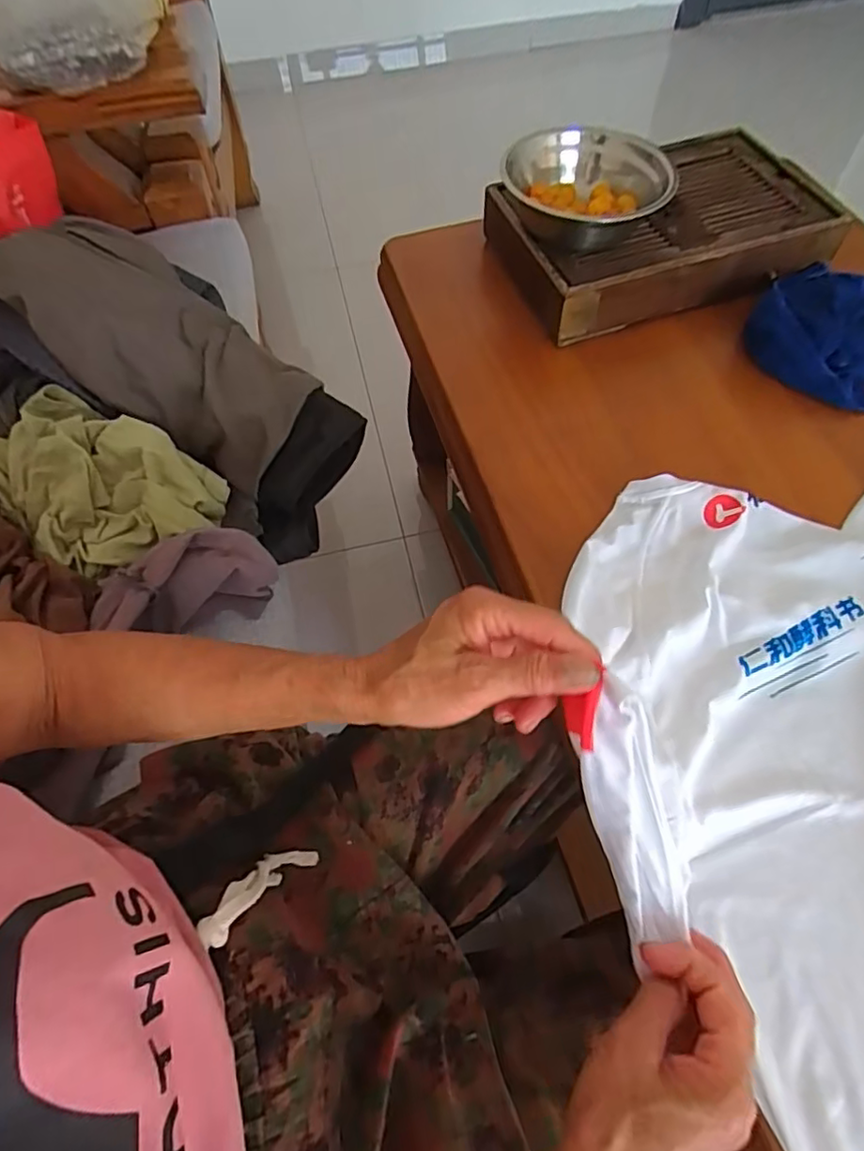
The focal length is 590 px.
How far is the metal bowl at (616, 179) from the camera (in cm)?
57.6
